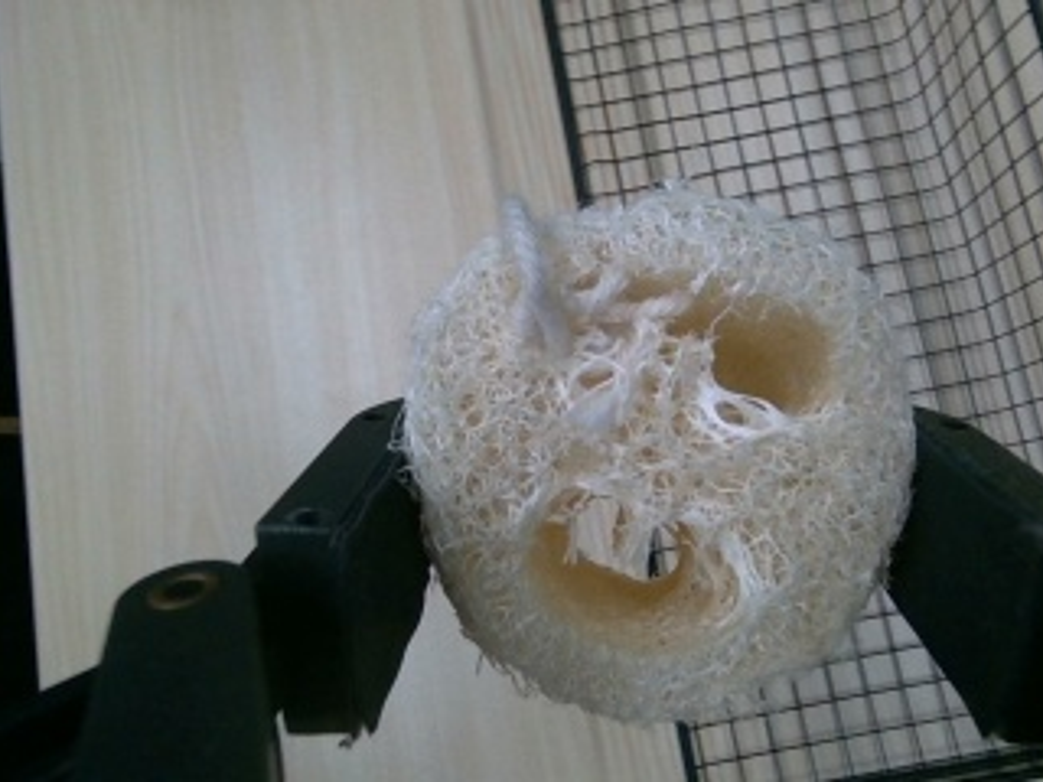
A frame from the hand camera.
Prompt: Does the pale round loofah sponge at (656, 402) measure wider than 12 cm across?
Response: No

